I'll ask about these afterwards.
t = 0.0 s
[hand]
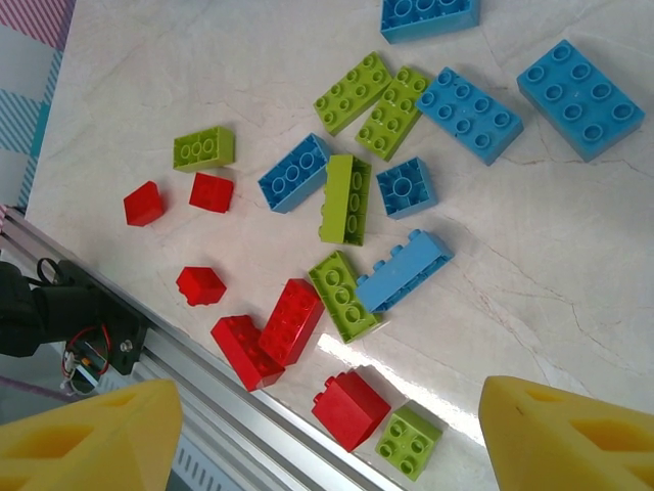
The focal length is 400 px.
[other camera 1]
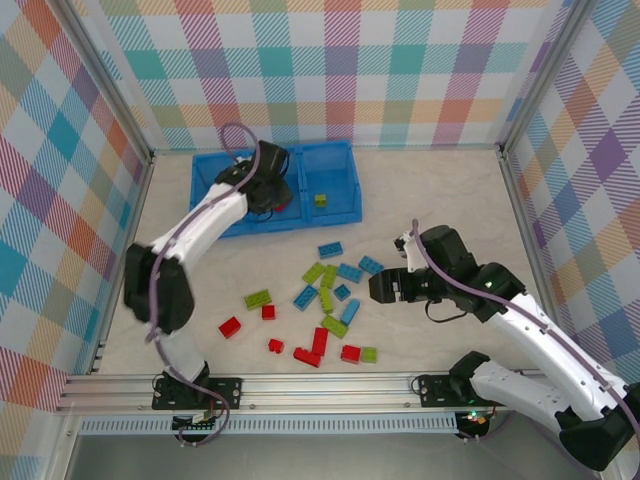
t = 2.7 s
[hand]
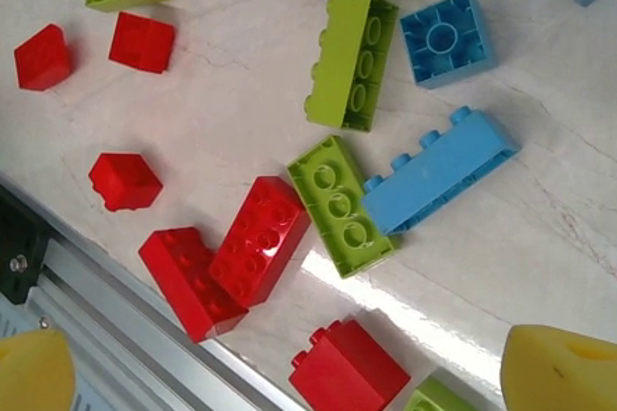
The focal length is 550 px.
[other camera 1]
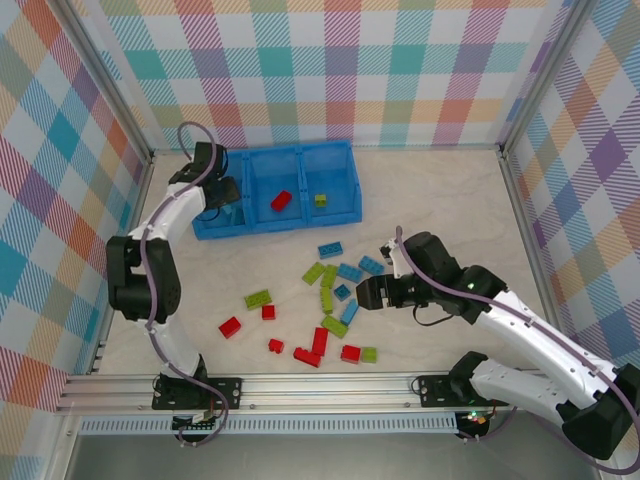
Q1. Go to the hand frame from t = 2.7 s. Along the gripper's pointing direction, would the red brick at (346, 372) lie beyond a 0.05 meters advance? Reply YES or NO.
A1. YES.

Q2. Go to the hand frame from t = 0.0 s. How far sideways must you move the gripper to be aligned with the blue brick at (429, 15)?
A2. Right 0.071 meters.

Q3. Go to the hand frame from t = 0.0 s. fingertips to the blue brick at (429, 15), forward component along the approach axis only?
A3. 0.249 meters.

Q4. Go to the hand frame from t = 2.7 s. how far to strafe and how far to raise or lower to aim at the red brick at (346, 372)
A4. Right 0.029 meters, down 0.122 meters.

